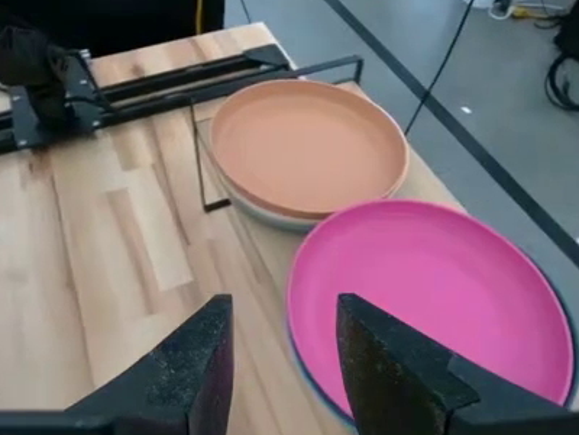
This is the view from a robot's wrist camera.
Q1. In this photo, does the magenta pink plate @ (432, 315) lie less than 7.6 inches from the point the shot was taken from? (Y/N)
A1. N

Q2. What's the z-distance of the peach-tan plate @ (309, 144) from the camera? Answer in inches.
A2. Roughly 19.3 inches.

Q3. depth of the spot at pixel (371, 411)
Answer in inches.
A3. Close to 3.4 inches.

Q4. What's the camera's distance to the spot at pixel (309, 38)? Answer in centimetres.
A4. Estimated at 243.6 centimetres.

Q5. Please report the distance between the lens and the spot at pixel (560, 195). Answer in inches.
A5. Roughly 71.4 inches from the viewpoint.

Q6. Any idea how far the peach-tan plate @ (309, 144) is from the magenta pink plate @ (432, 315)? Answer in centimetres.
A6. About 21.8 centimetres, straight-line.

